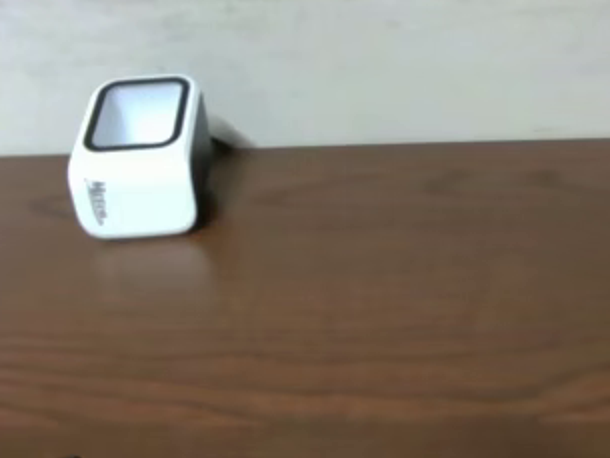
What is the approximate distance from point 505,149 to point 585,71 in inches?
3.75

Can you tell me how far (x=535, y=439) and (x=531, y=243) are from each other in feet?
0.584

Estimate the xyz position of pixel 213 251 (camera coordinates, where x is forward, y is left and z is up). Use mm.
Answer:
(485, 64, -16)

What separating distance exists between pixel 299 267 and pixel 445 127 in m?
0.222

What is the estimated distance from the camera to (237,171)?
598mm

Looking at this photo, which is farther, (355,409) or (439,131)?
(439,131)

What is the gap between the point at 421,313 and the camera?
0.390 metres

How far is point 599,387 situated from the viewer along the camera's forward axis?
0.316m

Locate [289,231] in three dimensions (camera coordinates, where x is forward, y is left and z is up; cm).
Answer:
(49.5, 1.0, -0.2)

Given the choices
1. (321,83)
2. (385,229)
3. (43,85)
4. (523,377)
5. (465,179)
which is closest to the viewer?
(523,377)

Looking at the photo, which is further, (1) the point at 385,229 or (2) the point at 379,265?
(1) the point at 385,229

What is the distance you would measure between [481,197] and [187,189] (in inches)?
8.78

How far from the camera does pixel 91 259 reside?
0.494 m

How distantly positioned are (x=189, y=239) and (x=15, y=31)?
269mm

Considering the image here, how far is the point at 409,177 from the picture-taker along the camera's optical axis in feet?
1.796

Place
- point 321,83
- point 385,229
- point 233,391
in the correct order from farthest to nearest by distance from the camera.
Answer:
point 321,83 → point 385,229 → point 233,391

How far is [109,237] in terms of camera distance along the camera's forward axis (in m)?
0.505

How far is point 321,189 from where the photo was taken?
0.548m

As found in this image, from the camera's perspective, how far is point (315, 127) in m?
0.609

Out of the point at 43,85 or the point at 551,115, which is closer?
the point at 551,115

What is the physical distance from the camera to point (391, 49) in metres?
0.559

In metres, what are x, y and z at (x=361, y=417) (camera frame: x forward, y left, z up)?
(0.324, -0.029, -0.095)

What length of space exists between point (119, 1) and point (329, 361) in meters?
0.384
